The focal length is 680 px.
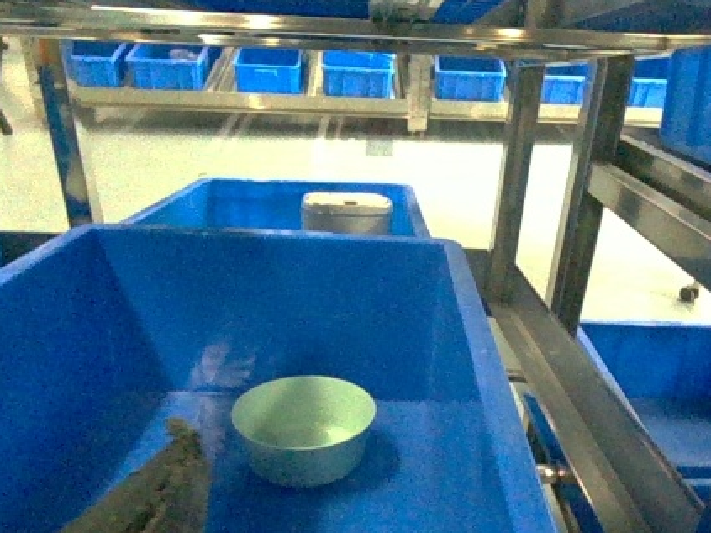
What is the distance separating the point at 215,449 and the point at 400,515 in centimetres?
17.9

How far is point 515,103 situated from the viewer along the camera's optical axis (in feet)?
3.15

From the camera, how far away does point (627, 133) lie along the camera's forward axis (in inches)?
35.36

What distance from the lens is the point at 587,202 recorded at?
963 mm

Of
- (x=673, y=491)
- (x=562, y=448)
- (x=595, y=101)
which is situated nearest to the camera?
(x=673, y=491)

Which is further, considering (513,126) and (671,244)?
(513,126)

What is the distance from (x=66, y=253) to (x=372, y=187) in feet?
1.83

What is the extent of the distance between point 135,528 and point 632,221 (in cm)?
79.7

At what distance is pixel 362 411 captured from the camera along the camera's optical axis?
591 millimetres

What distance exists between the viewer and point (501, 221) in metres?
1.02

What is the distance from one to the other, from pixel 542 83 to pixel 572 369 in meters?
0.43

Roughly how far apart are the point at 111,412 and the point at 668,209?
59.1cm

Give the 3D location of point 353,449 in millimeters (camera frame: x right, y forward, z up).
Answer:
(0, 534, -146)

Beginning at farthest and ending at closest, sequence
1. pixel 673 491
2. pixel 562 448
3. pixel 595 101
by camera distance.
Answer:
pixel 595 101
pixel 562 448
pixel 673 491

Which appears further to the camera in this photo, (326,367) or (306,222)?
(306,222)

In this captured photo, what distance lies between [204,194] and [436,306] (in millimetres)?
523

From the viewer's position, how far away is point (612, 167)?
35.65 inches

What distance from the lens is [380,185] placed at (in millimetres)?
1064

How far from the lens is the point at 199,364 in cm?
68.1

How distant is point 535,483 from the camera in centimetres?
28.2

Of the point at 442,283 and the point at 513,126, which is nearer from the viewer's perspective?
the point at 442,283

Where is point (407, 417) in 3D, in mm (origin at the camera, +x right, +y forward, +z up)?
(51, 645, -147)

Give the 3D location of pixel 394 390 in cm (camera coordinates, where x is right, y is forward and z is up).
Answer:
(4.0, 67.2, -12.5)
